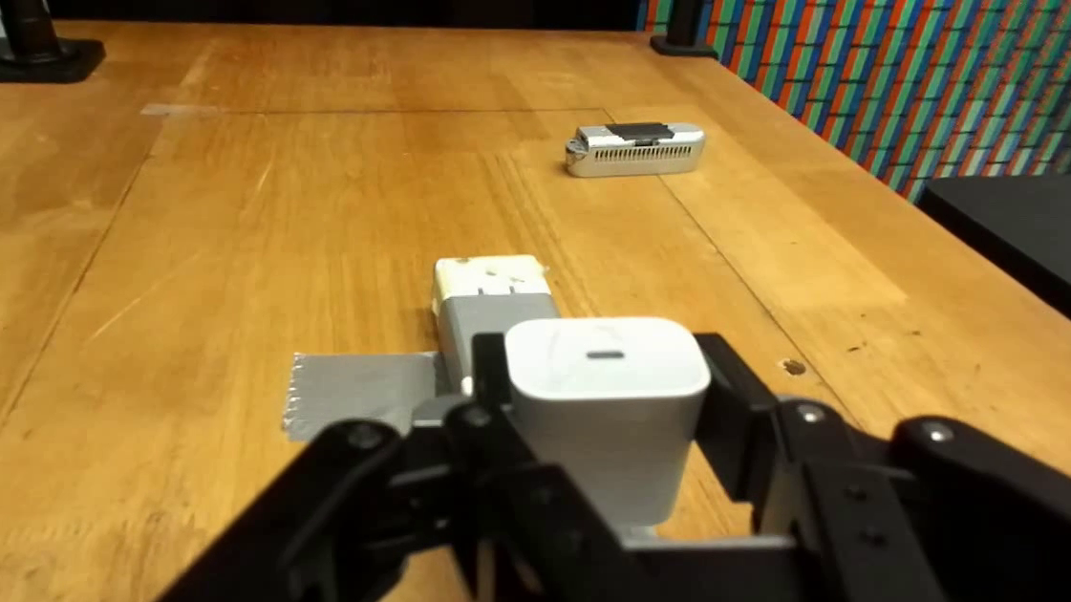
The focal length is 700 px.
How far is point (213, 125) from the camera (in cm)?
46.2
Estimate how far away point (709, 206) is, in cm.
40.7
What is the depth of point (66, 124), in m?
0.449
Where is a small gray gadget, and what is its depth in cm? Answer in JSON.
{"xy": [613, 149], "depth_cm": 41.8}
